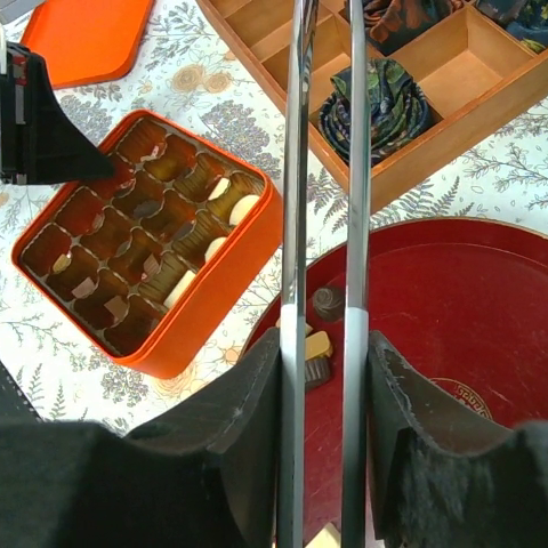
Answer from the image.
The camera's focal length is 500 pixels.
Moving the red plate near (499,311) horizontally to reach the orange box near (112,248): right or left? Left
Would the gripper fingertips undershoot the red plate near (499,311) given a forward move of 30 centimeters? No
